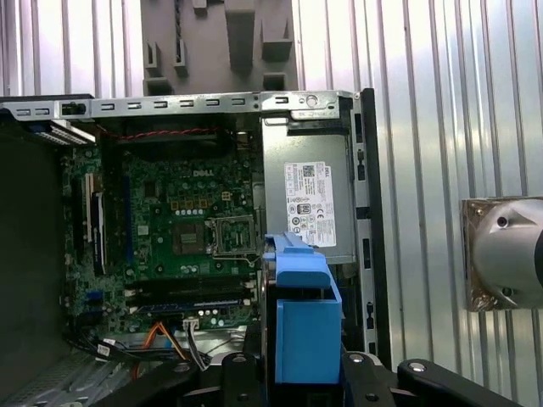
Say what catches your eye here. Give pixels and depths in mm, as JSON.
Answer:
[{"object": "disk", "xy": [301, 315], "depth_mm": 107}, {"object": "power supply", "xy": [310, 204], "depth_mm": 305}]

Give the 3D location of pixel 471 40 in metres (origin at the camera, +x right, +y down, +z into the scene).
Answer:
(0.298, -0.247, 0.492)

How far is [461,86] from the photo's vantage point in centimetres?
48.8

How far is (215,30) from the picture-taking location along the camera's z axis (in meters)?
0.459

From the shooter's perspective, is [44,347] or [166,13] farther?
[166,13]

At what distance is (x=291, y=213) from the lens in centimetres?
30.4

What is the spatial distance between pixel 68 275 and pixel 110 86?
258 mm

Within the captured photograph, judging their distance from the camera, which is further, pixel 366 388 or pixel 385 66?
pixel 385 66

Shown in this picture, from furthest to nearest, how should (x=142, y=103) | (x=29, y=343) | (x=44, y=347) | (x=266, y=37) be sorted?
1. (x=266, y=37)
2. (x=44, y=347)
3. (x=29, y=343)
4. (x=142, y=103)

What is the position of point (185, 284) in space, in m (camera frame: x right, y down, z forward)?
(-0.107, 0.098, 0.428)

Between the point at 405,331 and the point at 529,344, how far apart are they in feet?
0.602

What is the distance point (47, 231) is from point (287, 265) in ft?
1.246

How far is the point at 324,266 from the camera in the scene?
0.116 m

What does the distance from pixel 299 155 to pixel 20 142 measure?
11.06 inches

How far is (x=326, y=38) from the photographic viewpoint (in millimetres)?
478

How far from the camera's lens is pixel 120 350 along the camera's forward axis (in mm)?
362

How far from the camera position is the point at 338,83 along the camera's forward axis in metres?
0.477

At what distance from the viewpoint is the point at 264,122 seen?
0.305 metres
